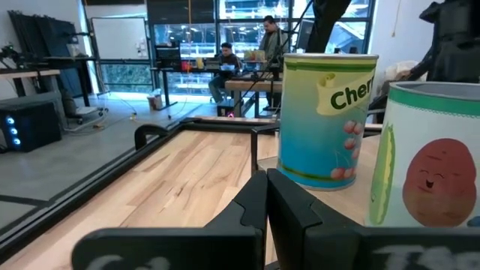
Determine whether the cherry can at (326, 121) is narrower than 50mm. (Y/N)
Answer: N
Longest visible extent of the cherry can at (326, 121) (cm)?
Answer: Best guess, 9.6cm.
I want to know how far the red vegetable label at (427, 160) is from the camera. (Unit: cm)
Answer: It's about 10.4cm away.
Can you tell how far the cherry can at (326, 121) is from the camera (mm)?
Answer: I'd estimate 170mm.
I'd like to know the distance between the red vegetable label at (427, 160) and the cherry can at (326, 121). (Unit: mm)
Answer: Close to 73mm.
